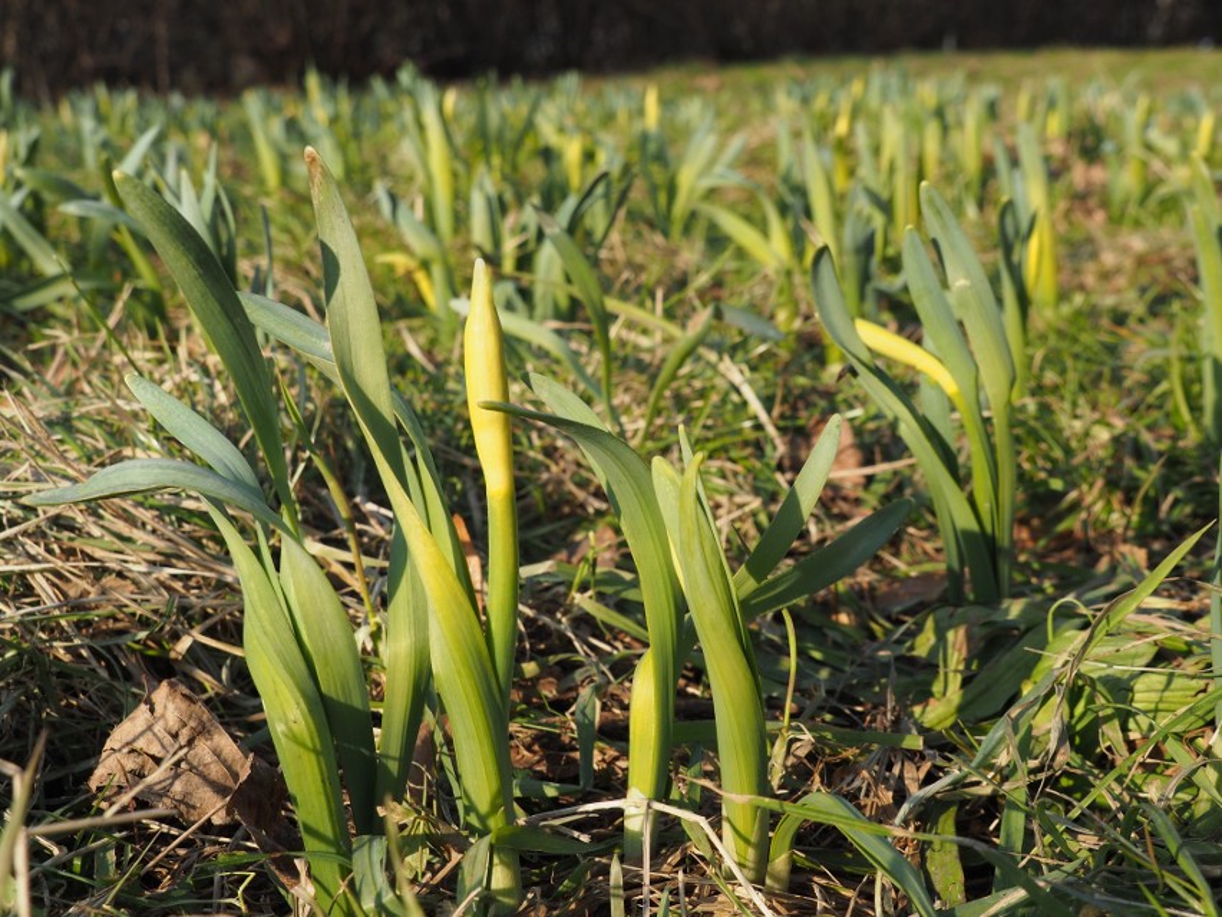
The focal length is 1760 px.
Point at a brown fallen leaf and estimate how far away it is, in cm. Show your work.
Position in the image: (190, 765)
Edge pixels: (115, 729), (283, 818)
Apparent size = √((283 - 115)² + (818 - 729)²) = 190 px
Physical size ≈ 5.2 cm
Depth = focal length · physical size / apparent size = 1760 · 5.2 / 190 = 48.2 cm
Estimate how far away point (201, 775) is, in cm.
47.7
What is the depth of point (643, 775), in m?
0.456
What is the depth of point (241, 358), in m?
0.430
